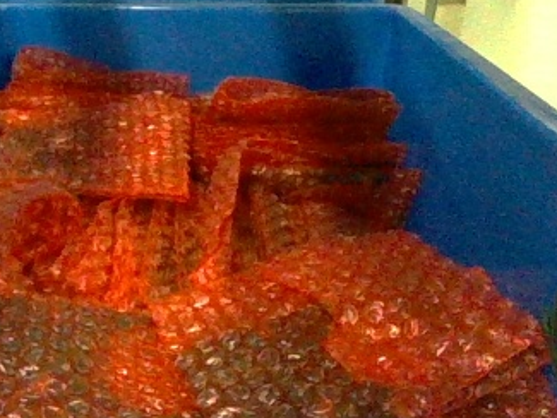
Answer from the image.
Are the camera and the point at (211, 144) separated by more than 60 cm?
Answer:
no
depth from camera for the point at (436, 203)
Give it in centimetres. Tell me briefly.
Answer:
The point at (436, 203) is at a depth of 43.8 cm.
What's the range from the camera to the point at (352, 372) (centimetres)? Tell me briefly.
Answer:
The distance from the camera to the point at (352, 372) is 27.6 cm.
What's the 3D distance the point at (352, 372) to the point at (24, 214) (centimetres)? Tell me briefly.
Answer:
The point at (352, 372) and the point at (24, 214) sit about 18.3 cm from each other.
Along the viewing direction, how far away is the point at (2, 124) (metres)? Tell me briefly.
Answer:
The distance between the lens and the point at (2, 124) is 0.473 m.
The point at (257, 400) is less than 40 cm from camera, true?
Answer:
yes
